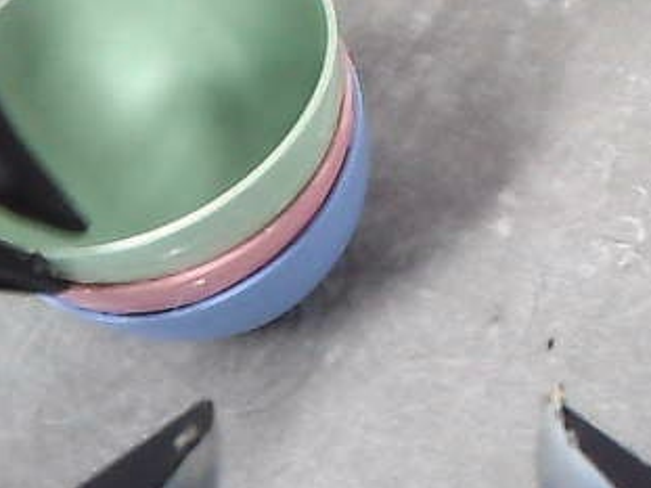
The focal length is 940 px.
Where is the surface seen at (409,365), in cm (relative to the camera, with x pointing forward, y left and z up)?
(36.6, -3.3, -4.7)

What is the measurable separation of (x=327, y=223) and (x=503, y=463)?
4.23 inches

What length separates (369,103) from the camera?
0.433 m

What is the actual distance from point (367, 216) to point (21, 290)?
0.514ft

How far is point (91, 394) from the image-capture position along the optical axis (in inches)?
15.95

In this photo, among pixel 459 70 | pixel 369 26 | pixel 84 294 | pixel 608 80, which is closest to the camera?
pixel 84 294

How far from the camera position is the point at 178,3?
1.246 ft

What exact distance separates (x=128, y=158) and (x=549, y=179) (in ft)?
0.579

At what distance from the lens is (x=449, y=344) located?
0.365 meters

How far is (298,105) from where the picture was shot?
15.20 inches

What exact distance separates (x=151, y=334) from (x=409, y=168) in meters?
0.138

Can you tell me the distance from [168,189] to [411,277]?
4.39 inches

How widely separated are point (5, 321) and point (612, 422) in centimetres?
27.0

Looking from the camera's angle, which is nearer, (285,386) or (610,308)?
(610,308)

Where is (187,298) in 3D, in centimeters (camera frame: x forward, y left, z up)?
(31.5, 4.6, -1.8)

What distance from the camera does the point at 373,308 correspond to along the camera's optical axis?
0.382 m

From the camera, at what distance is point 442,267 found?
381 mm

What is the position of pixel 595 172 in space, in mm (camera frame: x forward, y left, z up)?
(380, -110, 29)

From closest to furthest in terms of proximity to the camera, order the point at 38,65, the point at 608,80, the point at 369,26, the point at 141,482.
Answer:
the point at 141,482 < the point at 38,65 < the point at 608,80 < the point at 369,26

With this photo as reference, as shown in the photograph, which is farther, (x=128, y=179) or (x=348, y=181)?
(x=128, y=179)

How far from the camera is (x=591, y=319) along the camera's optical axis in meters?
0.352

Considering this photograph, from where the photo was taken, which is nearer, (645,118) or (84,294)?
(84,294)

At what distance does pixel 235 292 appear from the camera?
12.56 inches
